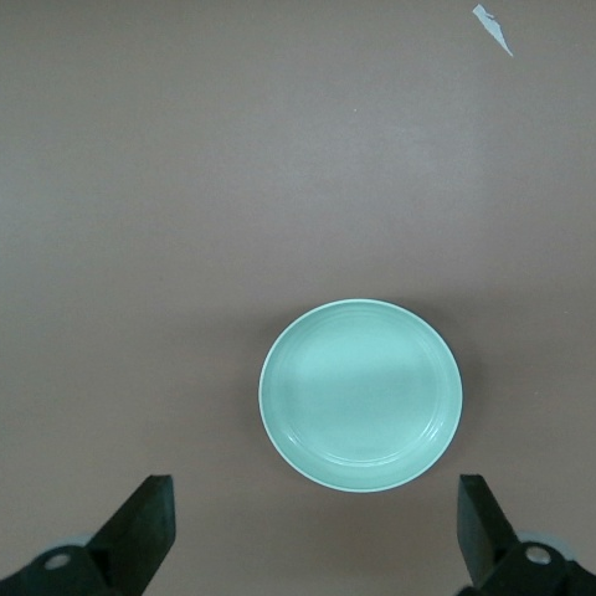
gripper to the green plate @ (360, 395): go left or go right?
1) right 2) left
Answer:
1
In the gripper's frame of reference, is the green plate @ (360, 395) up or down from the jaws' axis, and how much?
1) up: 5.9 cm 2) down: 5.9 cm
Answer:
2
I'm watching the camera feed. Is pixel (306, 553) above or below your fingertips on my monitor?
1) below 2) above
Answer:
1
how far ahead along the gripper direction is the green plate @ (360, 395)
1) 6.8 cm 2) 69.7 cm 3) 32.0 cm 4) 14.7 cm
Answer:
3
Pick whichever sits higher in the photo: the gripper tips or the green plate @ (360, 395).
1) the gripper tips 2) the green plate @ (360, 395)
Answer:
2
